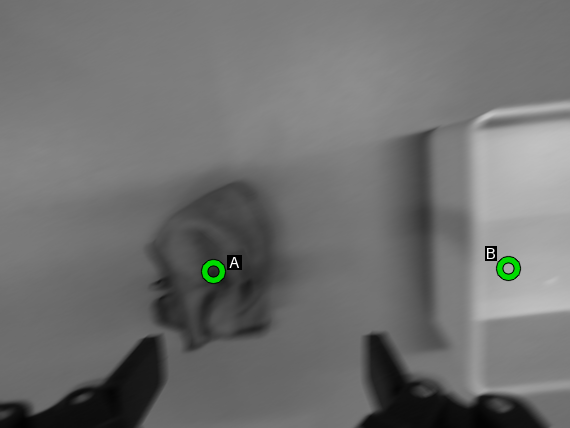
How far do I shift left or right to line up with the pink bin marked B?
25.3 cm to the right.
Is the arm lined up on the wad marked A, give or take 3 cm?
Nope.
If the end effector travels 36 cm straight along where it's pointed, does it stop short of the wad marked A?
Nope.
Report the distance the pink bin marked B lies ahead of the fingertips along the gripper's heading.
20.5 cm.
